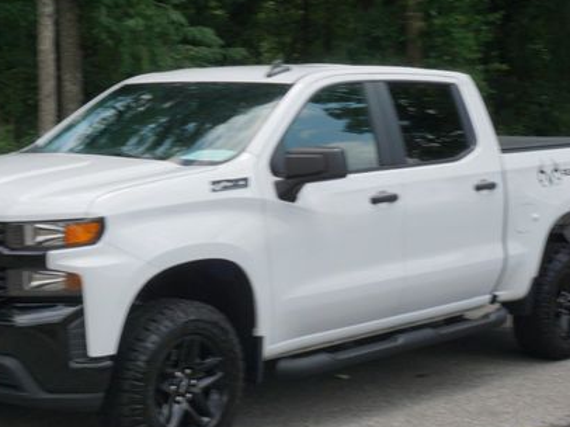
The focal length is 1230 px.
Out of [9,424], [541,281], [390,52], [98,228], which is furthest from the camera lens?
[390,52]

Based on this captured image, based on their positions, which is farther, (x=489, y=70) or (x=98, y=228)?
(x=489, y=70)

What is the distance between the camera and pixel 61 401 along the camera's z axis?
5323 millimetres

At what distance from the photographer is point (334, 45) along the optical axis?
17.8 m

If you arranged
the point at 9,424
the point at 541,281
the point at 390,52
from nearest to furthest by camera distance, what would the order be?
the point at 9,424 → the point at 541,281 → the point at 390,52

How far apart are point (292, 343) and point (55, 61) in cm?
780

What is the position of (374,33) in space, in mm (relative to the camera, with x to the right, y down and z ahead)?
(1234, -2501, 17190)

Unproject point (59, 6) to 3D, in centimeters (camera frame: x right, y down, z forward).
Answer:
(-242, -222, 1314)

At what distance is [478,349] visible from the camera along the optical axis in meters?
8.68

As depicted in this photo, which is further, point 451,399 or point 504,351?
point 504,351

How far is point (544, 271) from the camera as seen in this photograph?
26.6 feet

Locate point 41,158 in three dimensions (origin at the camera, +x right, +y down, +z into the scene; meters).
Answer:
(-1.30, -0.30, 6.52)

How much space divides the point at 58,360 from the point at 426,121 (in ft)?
9.86

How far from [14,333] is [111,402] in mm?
581

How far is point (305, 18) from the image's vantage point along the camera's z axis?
62.7 ft

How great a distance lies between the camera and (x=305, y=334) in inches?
252

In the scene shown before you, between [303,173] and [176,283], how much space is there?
2.73 ft

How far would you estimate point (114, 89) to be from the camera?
7.43m

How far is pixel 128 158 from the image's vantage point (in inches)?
251

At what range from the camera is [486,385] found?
24.8 feet

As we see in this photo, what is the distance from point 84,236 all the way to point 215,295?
1.02 meters

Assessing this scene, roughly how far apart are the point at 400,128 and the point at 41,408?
2826 millimetres

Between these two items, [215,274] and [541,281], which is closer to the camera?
[215,274]
